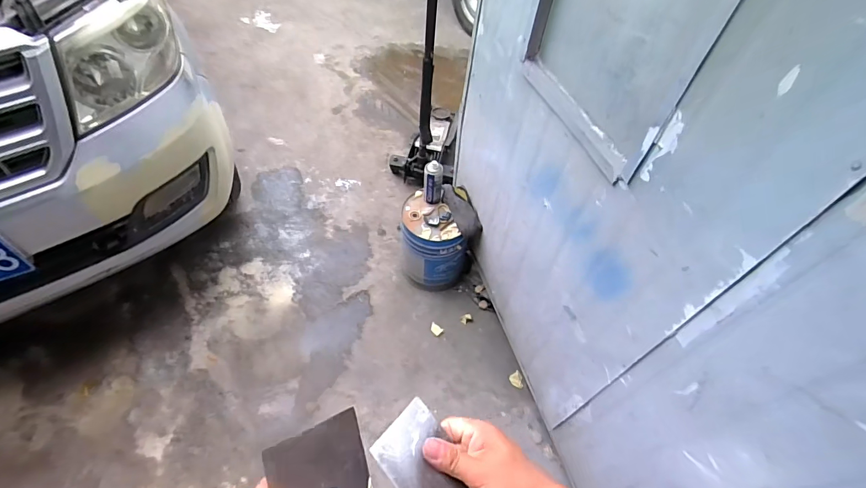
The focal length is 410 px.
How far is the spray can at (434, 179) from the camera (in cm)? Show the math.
Edges: (433, 160), (432, 204)
Actual size ≈ 16.1 cm
Size in pixels = √((433 - 432)² + (204 - 160)²) = 44 px
Distance from the camera = focal length × actual size / size in pixels = 410 × 16.1 / 44 = 150.0 cm
